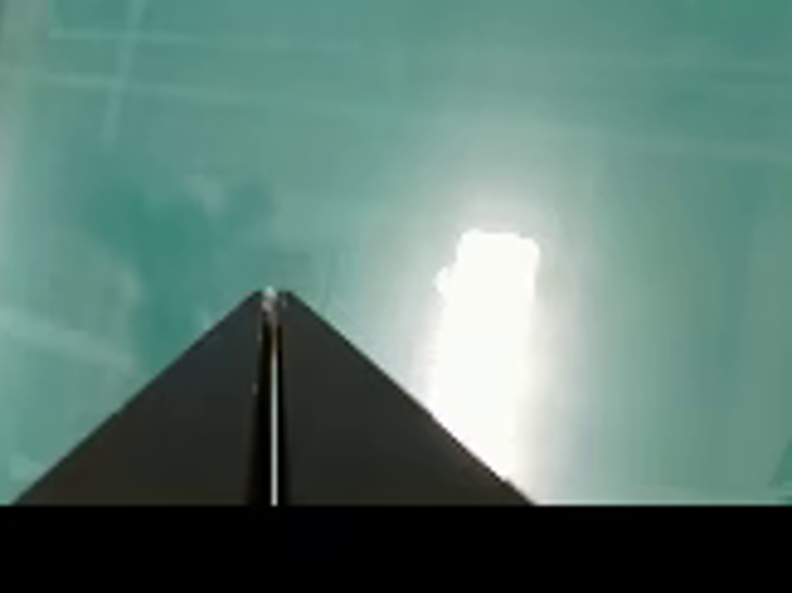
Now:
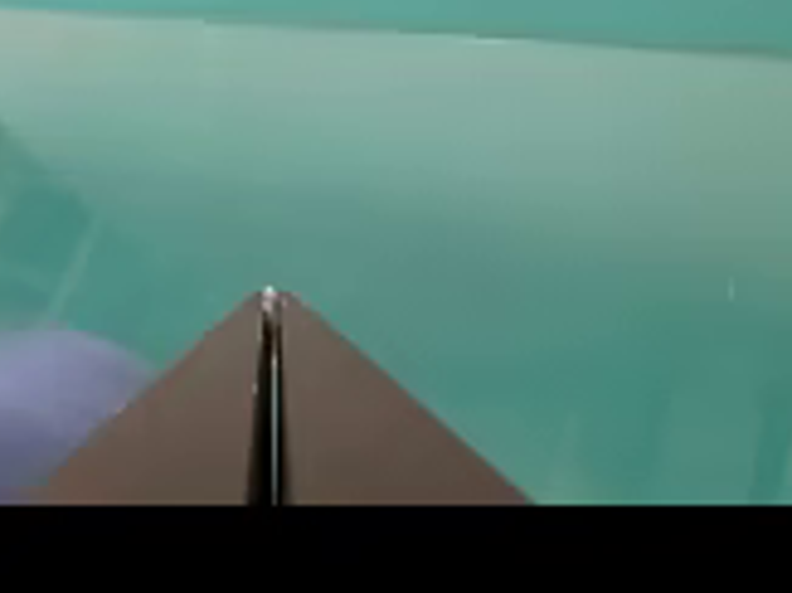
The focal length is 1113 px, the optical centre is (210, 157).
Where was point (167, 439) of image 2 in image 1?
on the gripper
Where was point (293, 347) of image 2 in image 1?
on the gripper
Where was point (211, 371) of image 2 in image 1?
on the gripper
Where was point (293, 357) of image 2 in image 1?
on the gripper
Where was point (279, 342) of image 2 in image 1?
on the gripper
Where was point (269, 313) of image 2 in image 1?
on the gripper
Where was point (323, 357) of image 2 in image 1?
on the gripper
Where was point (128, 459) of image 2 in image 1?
on the gripper
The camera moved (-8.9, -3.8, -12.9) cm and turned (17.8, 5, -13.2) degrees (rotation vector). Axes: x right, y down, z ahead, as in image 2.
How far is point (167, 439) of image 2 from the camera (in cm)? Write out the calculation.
Same point in image 1: it moves with the camera, so can't triangulate
Depth: about 11.7 cm
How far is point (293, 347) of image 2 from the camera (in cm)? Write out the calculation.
Same point in image 1: it moves with the camera, so can't triangulate
Depth: about 14.6 cm
